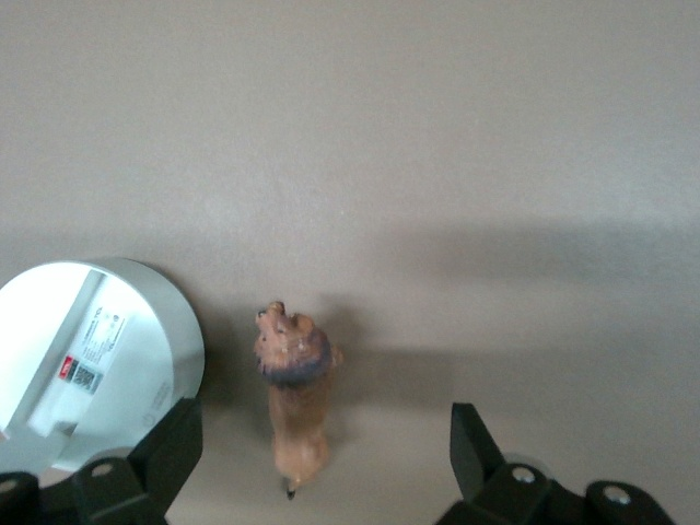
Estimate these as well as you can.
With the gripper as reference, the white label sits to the left.
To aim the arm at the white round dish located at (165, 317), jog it 9.1 centimetres to the left and 2.9 centimetres up.
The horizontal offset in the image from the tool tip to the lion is 1.6 centimetres to the left.
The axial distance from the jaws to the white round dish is 6.6 centimetres.
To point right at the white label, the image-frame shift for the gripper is up.
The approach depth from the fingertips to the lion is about 2.6 centimetres.
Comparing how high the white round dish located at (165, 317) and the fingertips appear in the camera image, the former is higher.
